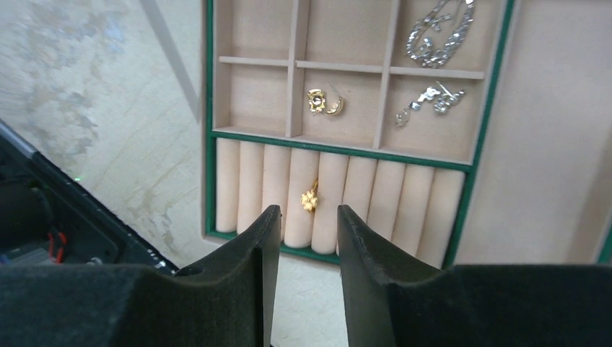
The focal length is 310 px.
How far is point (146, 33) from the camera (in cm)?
24.6
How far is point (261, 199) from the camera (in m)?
0.19
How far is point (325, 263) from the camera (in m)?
0.19
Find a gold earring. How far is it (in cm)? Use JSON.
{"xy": [315, 94], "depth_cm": 17.7}
